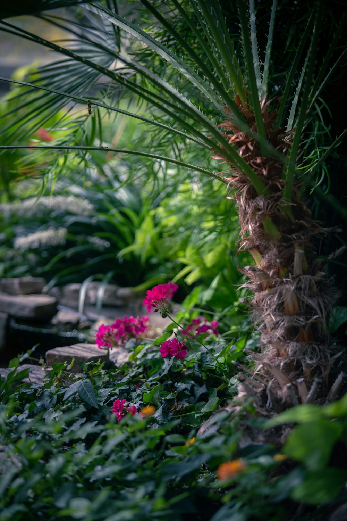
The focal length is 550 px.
Compare the stone step at pixel (x=77, y=355) with the green leaf at pixel (x=313, y=443): which one is closer to the camera? the green leaf
Checking: how far is the green stem at pixel (x=196, y=339) from my camera right now? 4.0 ft
What depth would a depth sensor at the camera report for the pink flower at pixel (x=121, y=331)? 4.7 ft
What's the depth of the point at (x=337, y=189) in this frame? 4.6 ft
I'd like the distance from the camera to the point at (x=288, y=304). 3.4 ft
Could you figure out which of the point at (x=226, y=274) and the point at (x=297, y=337) is farther away? the point at (x=226, y=274)
